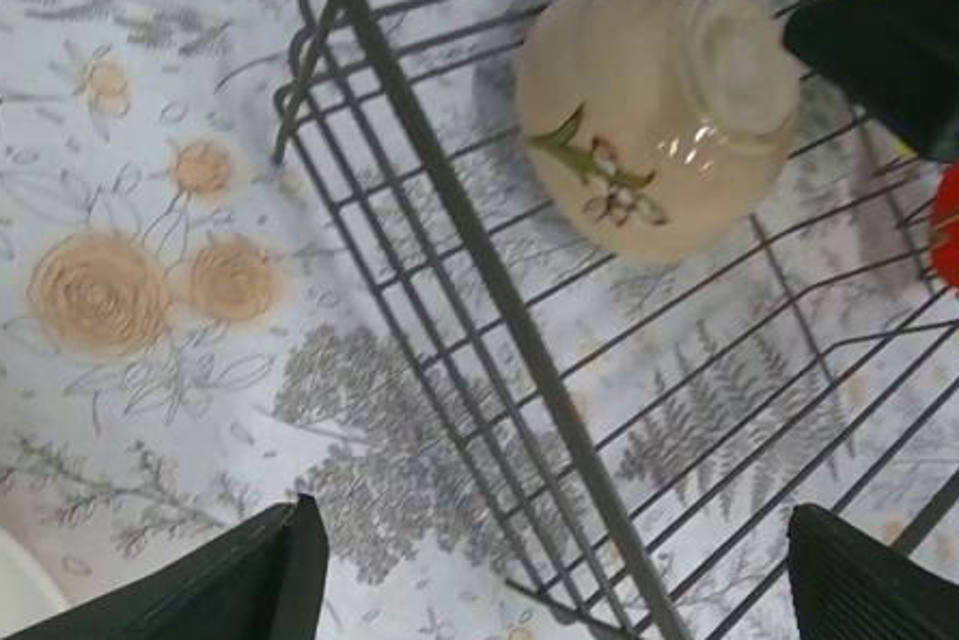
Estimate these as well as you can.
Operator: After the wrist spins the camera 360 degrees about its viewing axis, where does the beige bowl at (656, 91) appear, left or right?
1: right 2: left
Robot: 1
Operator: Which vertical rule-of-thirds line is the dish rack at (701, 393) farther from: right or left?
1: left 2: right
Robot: 1
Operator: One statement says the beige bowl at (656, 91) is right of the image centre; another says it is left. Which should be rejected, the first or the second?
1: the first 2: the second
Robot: 2
